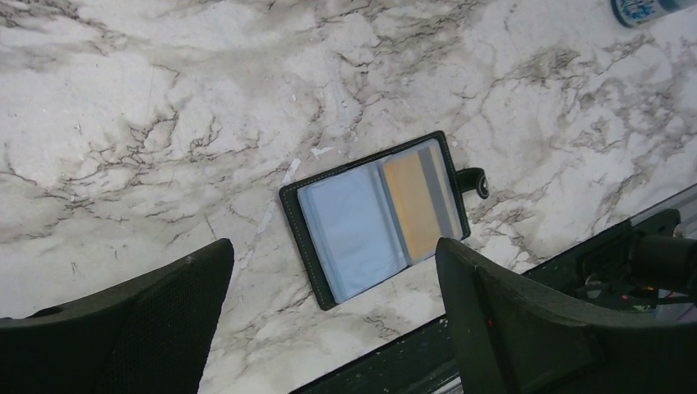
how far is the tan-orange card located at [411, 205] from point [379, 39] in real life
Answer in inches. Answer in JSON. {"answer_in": 5.5}
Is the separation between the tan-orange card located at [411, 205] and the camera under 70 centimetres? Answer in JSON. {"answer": true}
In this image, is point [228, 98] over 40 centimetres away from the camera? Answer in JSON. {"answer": false}
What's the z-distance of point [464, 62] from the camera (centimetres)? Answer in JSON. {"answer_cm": 32.8}
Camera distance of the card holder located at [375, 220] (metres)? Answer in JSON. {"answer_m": 0.288}
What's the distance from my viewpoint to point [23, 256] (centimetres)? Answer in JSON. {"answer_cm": 20.8}
